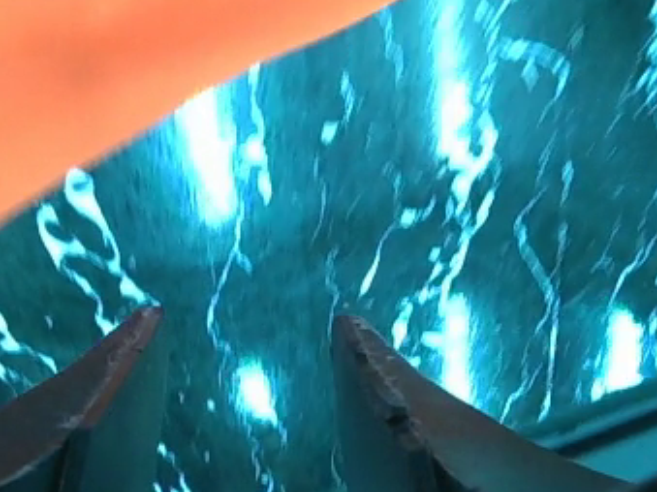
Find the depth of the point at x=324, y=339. I'd say 34.4 cm.
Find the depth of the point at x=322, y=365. I'd say 35.1 cm.
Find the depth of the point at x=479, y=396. I'd say 40.1 cm.
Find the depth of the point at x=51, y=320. I'd say 28.7 cm.
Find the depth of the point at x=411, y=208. I'd say 32.9 cm.
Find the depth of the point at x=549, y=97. I'd say 33.0 cm.
